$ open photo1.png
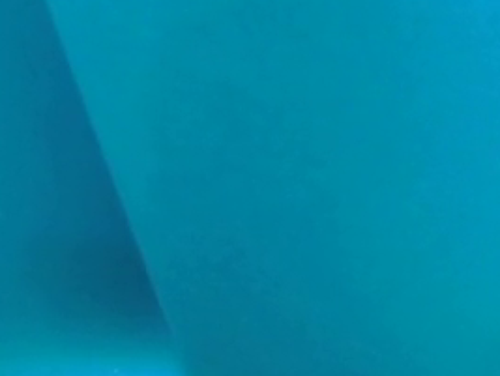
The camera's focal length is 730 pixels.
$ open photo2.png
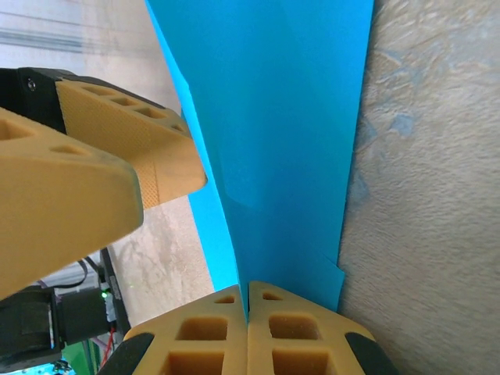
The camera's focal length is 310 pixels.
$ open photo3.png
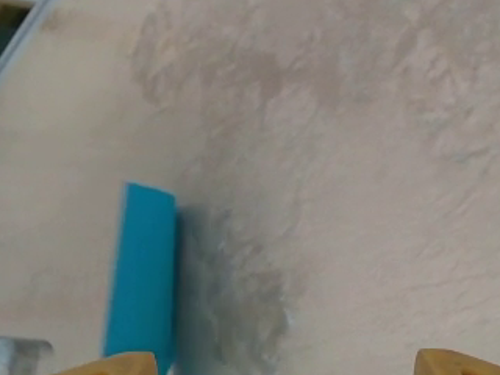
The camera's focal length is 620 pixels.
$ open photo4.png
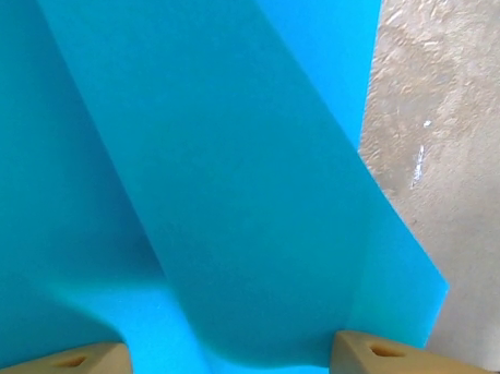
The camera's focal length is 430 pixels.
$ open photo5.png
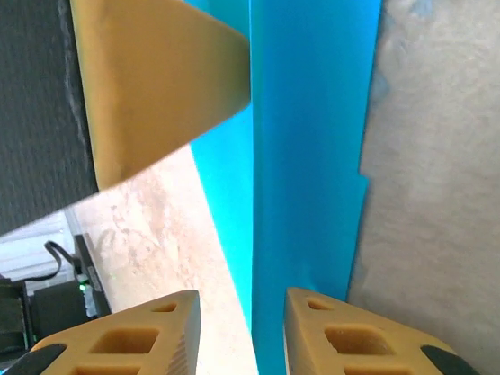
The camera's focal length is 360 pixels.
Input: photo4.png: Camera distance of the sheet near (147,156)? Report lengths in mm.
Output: Roughly 77 millimeters.
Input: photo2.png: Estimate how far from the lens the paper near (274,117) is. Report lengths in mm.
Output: Estimated at 76 millimeters.
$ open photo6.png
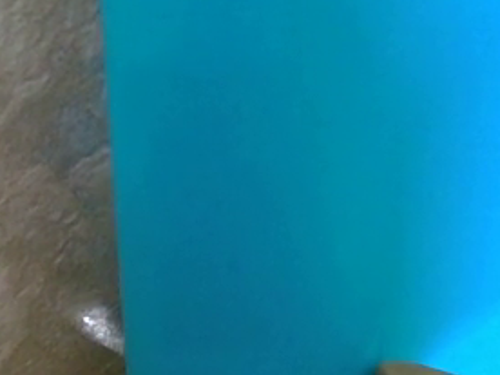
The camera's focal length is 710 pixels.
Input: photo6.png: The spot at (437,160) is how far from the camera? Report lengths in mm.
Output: 85 millimeters.
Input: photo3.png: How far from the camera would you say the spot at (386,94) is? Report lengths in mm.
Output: Roughly 295 millimeters.
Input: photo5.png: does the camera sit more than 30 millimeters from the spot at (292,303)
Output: Yep
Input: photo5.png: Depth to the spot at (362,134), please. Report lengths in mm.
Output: It's roughly 81 millimeters from the lens.
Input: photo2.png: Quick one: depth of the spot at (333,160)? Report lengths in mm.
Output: It's 70 millimeters away.
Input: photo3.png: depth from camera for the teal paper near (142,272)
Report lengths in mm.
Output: Somewhere near 390 millimeters.
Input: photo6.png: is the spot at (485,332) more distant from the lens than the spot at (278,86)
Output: Yep
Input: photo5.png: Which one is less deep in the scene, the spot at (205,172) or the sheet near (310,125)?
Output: The sheet near (310,125) is in front.
